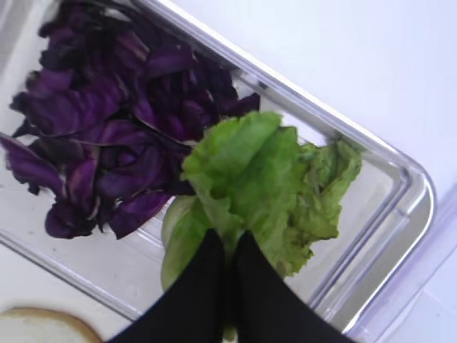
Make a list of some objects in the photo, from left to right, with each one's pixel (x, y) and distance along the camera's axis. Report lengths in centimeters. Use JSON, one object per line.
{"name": "purple cabbage piece", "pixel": [19, 103], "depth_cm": 18.2}
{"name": "purple cabbage piece", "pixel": [25, 165], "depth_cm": 19.3}
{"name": "purple cabbage piece", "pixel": [26, 128], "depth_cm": 20.0}
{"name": "purple cabbage piece", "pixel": [43, 84], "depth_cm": 18.2}
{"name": "purple cabbage piece", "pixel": [60, 153], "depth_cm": 19.0}
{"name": "purple cabbage piece", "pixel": [65, 219], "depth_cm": 18.6}
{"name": "purple cabbage piece", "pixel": [71, 111], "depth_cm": 18.2}
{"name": "purple cabbage piece", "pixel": [80, 176], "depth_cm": 19.2}
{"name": "purple cabbage piece", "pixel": [106, 209], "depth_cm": 20.6}
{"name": "purple cabbage piece", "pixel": [113, 157], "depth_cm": 19.6}
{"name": "purple cabbage piece", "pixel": [120, 132], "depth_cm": 18.4}
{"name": "purple cabbage piece", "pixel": [129, 40], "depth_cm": 17.5}
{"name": "purple cabbage piece", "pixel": [132, 214], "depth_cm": 20.6}
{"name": "purple cabbage piece", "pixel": [148, 171], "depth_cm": 19.3}
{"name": "purple cabbage piece", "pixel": [168, 60], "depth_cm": 17.3}
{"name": "purple cabbage piece", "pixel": [239, 108], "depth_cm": 18.6}
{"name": "clear plastic container", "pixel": [388, 209], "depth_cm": 20.5}

